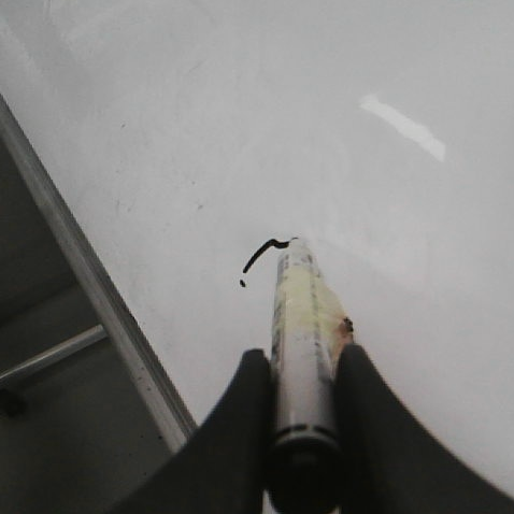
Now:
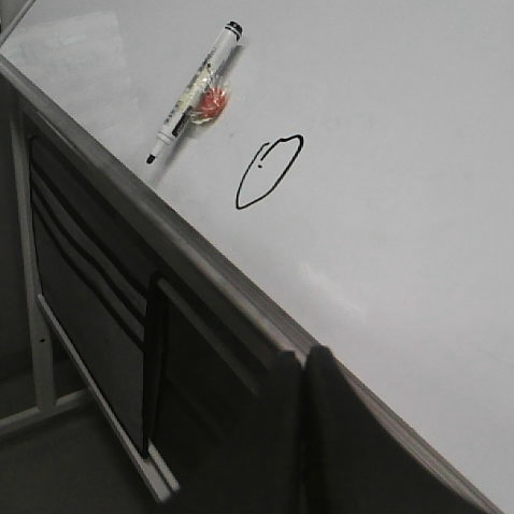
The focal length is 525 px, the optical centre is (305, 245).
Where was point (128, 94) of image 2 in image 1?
[64, 83]
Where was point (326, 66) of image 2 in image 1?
[346, 101]
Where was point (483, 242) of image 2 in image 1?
out of view
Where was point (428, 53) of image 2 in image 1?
out of view
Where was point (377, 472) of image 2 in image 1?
on the gripper
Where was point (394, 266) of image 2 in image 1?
out of view
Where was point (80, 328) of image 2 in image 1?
hidden
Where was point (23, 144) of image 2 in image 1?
out of view
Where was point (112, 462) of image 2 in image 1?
hidden
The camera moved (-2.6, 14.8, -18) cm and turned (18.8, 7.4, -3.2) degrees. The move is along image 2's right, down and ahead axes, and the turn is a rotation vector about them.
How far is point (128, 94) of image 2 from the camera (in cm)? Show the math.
Match in image 1: (64, 83)
Lens distortion: small
With the camera's turn undone = (64, 83) rotated by (-18.8, -7.4, 3.2) degrees = (-4, 240)
Disparity in y = 240 − 94 = 146 px
Pixels from centre = 240 − 245 = -5 px
Depth = (focal length × move down − pixels from centre × move ahead) / disparity = (525 × 14.8 − (-5) × (-18)) / 146 = (7770 − 90) / 146 = 7680 / 146 = 52.6 cm
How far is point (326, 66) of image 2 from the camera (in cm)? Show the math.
Match in image 1: (346, 101)
Lens distortion: small
With the camera's turn undone = (346, 101) rotated by (-18.8, -7.4, 3.2) degrees = (280, 278)
Disparity in y = 278 − 66 = 212 px
Pixels from centre = 278 − 245 = 33 px
Depth = (focal length × move down − pixels from centre × move ahead) / disparity = (525 × 14.8 − 33 × (-18)) / 212 = (7770 − (-594)) / 212 = 8364 / 212 = 39.5 cm
